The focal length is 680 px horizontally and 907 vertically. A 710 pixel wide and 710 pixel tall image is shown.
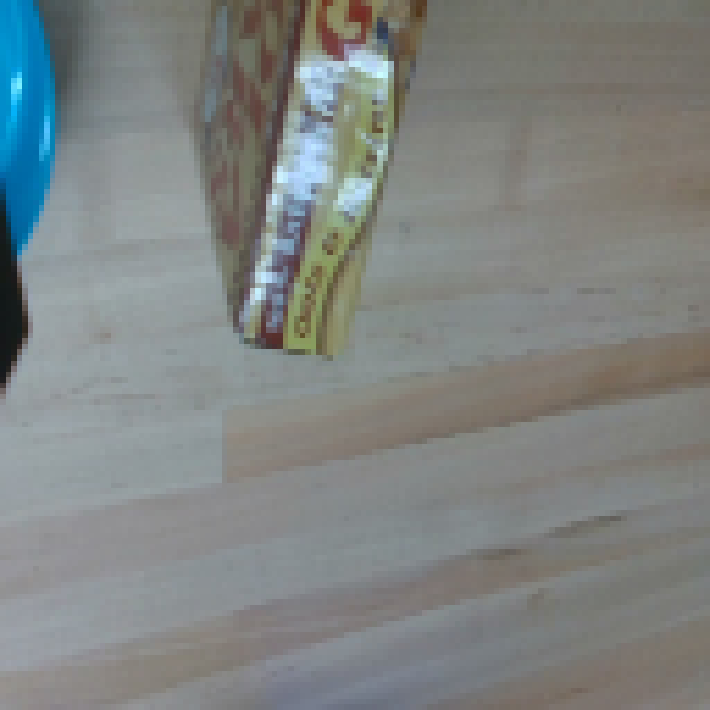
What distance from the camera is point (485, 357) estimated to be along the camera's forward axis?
17.85 inches

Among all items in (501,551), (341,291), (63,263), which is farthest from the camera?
(501,551)

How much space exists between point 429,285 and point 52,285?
0.217 m

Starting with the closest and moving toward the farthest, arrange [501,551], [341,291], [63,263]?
[341,291]
[63,263]
[501,551]

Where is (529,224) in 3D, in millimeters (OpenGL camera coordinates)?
(109, 60, -429)

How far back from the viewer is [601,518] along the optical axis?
525 millimetres

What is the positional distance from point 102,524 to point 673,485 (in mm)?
416

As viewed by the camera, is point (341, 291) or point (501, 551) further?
point (501, 551)

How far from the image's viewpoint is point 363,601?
19.84 inches

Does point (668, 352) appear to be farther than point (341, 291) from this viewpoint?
Yes

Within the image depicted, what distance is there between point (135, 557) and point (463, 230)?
0.849 feet

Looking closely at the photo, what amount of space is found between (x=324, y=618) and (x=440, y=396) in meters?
0.153

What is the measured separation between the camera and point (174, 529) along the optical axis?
442mm

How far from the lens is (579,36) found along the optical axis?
0.402m

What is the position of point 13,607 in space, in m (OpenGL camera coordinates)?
(-0.213, -0.118, -0.430)

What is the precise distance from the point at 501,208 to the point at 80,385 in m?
0.261

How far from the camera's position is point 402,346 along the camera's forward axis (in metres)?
0.439

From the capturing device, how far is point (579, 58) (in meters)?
0.406

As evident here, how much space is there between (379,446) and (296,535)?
2.90 inches

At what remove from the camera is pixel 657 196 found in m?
0.441

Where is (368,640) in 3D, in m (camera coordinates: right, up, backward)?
(0.010, -0.162, -0.518)

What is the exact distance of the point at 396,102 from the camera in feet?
0.768

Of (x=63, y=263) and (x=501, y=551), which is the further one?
(x=501, y=551)
